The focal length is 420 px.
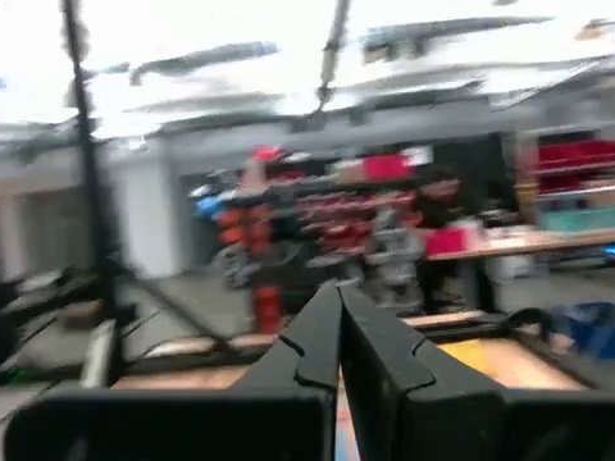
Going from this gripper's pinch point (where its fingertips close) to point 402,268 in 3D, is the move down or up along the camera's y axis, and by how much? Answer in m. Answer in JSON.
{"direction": "down", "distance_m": 0.194}

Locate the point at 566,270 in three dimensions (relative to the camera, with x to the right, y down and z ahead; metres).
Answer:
(2.465, 0.384, 3.976)

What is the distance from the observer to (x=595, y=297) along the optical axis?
3.272 meters

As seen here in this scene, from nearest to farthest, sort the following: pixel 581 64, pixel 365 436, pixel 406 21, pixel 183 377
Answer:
pixel 365 436, pixel 183 377, pixel 406 21, pixel 581 64

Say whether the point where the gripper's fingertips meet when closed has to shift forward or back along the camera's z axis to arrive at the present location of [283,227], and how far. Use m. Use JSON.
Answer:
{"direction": "forward", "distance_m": 0.548}

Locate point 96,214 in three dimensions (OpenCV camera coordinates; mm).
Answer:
(-394, -30, 757)

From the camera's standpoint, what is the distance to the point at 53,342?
3.524m

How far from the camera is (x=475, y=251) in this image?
232.3cm

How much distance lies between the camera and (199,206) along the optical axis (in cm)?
483.8

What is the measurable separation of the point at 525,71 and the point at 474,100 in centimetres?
61.6

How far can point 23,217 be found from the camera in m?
4.640

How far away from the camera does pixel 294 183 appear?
2.504 m

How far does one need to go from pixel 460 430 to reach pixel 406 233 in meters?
2.352

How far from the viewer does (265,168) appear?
10.657 ft

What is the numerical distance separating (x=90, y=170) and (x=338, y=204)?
1.763 meters

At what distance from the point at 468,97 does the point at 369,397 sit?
521.4 centimetres

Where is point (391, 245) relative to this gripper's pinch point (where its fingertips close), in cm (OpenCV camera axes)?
(46.5, 6.4, 224.9)

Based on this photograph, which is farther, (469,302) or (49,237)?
(49,237)

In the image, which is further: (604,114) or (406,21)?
(604,114)

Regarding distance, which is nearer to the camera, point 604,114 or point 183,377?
point 183,377

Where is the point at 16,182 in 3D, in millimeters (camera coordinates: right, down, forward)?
(-3363, -555, 4628)

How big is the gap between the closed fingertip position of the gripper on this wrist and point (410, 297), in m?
2.385

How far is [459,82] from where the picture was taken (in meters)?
4.657

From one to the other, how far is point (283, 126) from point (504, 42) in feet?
8.061

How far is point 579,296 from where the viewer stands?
3339mm

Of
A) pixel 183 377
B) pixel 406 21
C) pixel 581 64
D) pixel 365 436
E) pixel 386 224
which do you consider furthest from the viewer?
pixel 581 64

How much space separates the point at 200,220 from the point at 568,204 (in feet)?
11.975
